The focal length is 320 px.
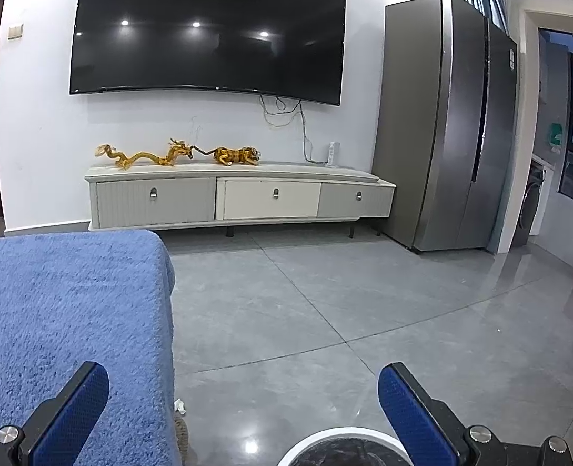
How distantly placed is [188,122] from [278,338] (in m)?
1.261

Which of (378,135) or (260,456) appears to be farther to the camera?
(378,135)

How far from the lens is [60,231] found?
1.509 metres

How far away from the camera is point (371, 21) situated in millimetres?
1917

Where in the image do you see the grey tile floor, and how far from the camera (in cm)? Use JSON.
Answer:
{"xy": [302, 307], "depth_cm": 124.7}

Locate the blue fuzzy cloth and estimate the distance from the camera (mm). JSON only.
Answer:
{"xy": [28, 328], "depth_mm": 254}

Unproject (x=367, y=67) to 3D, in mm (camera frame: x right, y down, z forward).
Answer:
(598, -1174, 2032)

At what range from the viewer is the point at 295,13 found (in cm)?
161.8

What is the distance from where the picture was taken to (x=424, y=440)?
75mm

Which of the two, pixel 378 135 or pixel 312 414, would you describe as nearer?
pixel 312 414

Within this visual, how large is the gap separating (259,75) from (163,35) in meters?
0.574

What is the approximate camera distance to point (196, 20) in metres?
1.415

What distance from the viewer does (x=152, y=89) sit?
4.893 feet

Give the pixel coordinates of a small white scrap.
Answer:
[179,405]

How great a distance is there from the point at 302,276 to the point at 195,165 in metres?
0.807

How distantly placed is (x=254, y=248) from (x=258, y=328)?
70.8cm

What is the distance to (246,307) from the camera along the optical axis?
1190 mm

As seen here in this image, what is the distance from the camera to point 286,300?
1.277 metres

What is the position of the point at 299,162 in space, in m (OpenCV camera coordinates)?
(0.090, -0.452, 2.059)

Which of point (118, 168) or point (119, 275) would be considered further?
point (118, 168)
